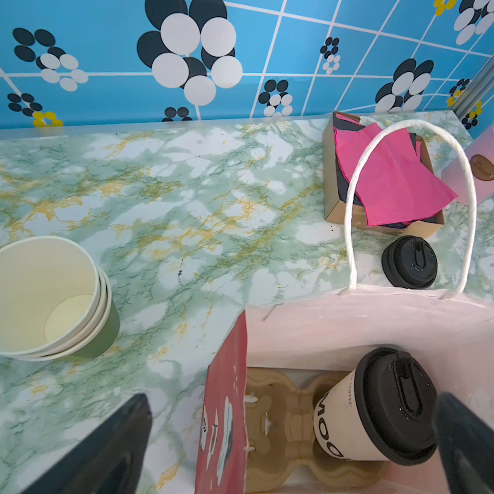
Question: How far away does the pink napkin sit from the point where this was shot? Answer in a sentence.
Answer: Relative to the camera, the pink napkin sits at a depth of 522 millimeters.

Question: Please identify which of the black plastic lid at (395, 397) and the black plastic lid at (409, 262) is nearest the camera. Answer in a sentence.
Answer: The black plastic lid at (395, 397) and the black plastic lid at (409, 262) differ in depth, and the closer of them is the black plastic lid at (395, 397).

